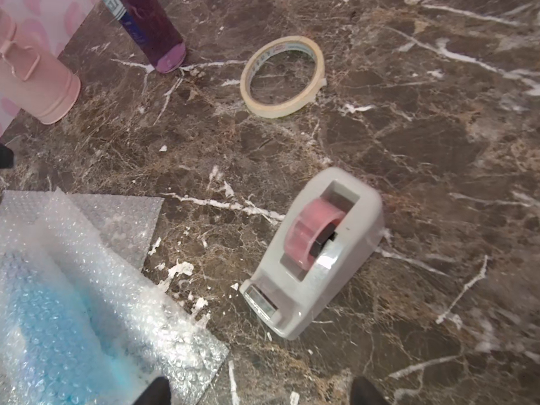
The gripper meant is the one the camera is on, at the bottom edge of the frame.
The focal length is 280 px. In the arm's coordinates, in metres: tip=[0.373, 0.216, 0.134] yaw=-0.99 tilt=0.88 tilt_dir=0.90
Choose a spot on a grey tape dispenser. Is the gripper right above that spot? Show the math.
Grey tape dispenser: pixel (319, 250)
Going straight down, the gripper lands at: (319, 368)
Error right in the image ≈ 0.012 m
Error up in the image ≈ 0.071 m
Image right, in the arm's axes = (cos(yaw), sin(yaw)) = (cos(-0.99), sin(-0.99)) = (0.549, -0.836)
Image up, in the arm's axes = (-sin(yaw), cos(yaw)) = (0.836, 0.549)
Move = error right × image right + error up × image up = 0.012 × (0.549, -0.836) + 0.071 × (0.836, 0.549) = (0.066, 0.029) m
New position = tip + move = (0.373, 0.216) + (0.066, 0.029) = (0.439, 0.245) m
Length of the move = √(0.066² + 0.029²) = 0.072 m
Lined up (within 0.02 m)? 0.072 ≥ 0.02, so no
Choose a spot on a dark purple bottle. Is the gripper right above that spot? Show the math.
Dark purple bottle: pixel (152, 24)
Going straight down, the gripper lands at: (319, 368)
Error right in the image ≈ -0.162 m
Error up in the image ≈ 0.343 m
Image right, in the arm's axes = (cos(yaw), sin(yaw)) = (cos(-0.99), sin(-0.99)) = (0.549, -0.836)
Image up, in the arm's axes = (-sin(yaw), cos(yaw)) = (0.836, 0.549)
Move = error right × image right + error up × image up = -0.162 × (0.549, -0.836) + 0.343 × (0.836, 0.549) = (0.198, 0.324) m
New position = tip + move = (0.373, 0.216) + (0.198, 0.324) = (0.571, 0.540) m
Length of the move = √(0.198² + 0.324²) = 0.380 m
Lined up (within 0.02 m)? 0.380 ≥ 0.02, so no
